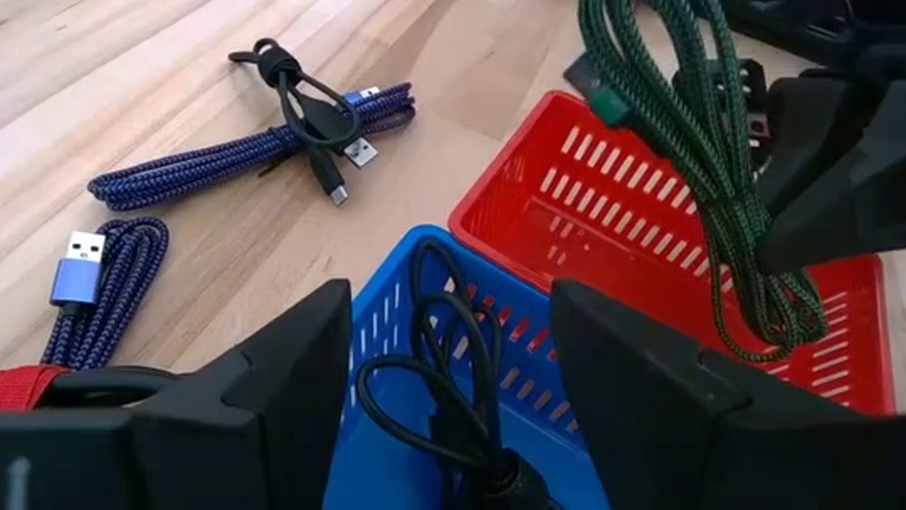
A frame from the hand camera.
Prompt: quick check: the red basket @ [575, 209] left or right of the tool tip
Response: right

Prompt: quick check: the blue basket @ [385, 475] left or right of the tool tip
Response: left

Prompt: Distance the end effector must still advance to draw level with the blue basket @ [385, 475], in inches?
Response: approx. 1.9 in

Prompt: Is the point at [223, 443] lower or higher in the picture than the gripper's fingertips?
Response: lower

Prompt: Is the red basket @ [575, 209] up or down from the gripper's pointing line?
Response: down

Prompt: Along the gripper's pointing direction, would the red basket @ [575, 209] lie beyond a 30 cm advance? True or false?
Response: false

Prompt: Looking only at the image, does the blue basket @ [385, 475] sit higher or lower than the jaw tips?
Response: lower

